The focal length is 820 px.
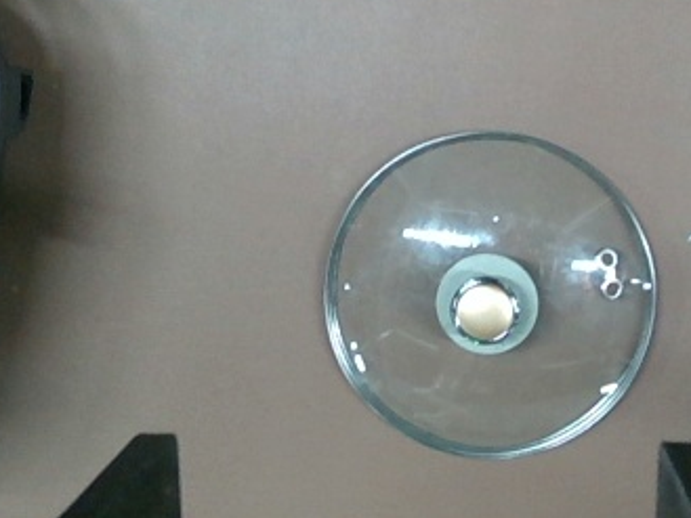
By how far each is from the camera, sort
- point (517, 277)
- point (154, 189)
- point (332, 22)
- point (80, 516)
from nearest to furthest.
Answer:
point (80, 516) < point (517, 277) < point (332, 22) < point (154, 189)

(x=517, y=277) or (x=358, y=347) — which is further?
(x=358, y=347)

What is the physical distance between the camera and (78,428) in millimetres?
680

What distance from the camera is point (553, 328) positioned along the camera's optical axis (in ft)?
1.920

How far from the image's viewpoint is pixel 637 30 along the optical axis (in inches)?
21.38

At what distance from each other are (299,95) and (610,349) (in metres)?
0.294

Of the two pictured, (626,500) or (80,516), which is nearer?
(80,516)

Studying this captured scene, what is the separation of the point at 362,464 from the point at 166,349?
172 mm

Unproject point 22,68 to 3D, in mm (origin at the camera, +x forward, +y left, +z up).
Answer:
(620, 233, 140)

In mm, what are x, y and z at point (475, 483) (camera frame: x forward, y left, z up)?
(618, -98, -167)

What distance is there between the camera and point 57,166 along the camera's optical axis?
651 mm

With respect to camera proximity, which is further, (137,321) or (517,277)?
(137,321)

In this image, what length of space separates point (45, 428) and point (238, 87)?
0.307m

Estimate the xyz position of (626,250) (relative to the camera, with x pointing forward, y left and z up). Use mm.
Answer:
(566, -202, 5)

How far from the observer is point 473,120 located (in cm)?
57.8

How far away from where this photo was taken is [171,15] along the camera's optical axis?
61.4 centimetres

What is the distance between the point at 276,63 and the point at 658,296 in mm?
327

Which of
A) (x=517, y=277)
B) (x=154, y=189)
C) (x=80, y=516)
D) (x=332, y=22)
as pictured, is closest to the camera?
(x=80, y=516)

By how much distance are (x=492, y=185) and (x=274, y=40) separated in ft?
0.632

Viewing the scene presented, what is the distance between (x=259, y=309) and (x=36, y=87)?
23.8cm

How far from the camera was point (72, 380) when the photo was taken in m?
0.675

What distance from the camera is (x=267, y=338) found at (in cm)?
63.6

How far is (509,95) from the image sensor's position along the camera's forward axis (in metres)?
0.570
